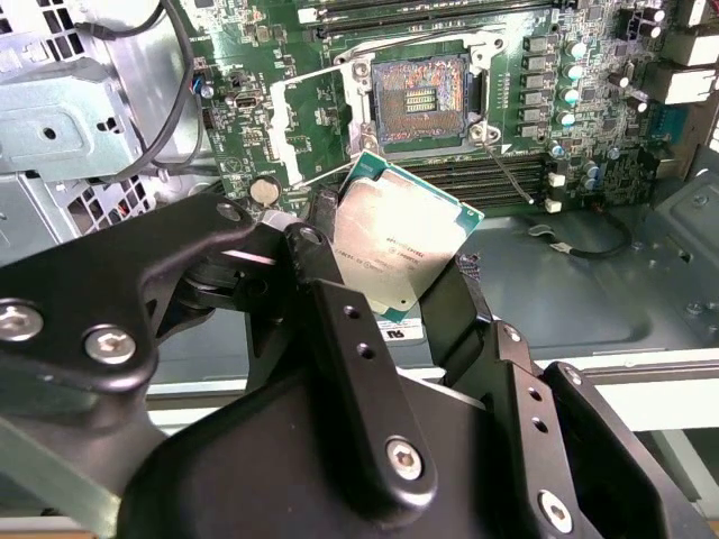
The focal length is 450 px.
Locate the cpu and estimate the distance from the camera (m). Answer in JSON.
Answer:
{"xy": [396, 241], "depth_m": 0.146}

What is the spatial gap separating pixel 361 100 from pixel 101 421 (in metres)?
0.25

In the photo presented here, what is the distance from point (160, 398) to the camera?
22.8cm

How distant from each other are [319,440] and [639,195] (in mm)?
333

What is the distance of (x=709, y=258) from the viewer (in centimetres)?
22.8

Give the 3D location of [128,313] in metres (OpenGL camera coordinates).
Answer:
(-0.035, -0.007, -0.068)

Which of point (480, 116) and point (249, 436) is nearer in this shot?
point (249, 436)

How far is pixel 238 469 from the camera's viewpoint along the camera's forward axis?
5.8 centimetres

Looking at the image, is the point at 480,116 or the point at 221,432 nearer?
the point at 221,432

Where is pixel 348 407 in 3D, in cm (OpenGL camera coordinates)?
(-0.1, -2.1, -6.7)

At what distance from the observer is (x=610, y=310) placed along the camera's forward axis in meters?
0.25

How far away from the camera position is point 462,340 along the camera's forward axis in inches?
5.18

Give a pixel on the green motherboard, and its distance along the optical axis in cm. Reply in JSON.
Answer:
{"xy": [316, 124], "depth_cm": 29.3}

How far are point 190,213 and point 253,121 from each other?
0.21 meters

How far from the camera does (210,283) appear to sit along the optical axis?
10.5 centimetres

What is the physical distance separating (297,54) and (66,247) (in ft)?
0.76

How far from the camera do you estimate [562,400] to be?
0.357 ft

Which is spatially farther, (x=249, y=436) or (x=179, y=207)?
(x=179, y=207)

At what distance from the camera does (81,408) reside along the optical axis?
0.06 meters
